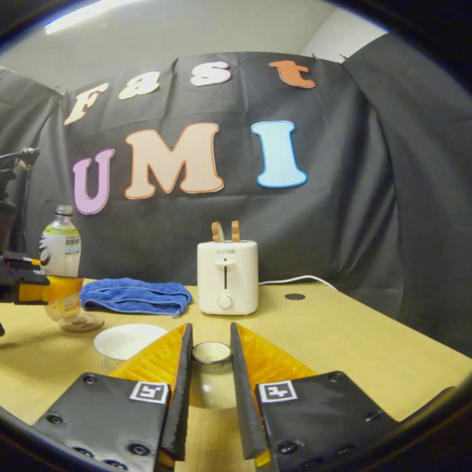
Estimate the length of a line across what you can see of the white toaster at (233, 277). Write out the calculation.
Physical span ≈ 12.9 cm
Edge pixels: (197, 277), (257, 277)
Apparent span = 257 - 197 = 60 px
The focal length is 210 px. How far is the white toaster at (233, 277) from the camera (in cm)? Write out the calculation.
Distance from the camera = focal length · physical span / apparent span = 210 · 12.9 / 60 = 45.1 cm
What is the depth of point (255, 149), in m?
0.734
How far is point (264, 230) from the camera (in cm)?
72.4
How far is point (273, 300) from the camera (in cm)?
53.2
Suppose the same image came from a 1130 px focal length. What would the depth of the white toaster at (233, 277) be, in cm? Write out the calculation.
Distance from the camera = focal length · physical span / apparent span = 1130 · 12.9 / 60 = 242.9 cm
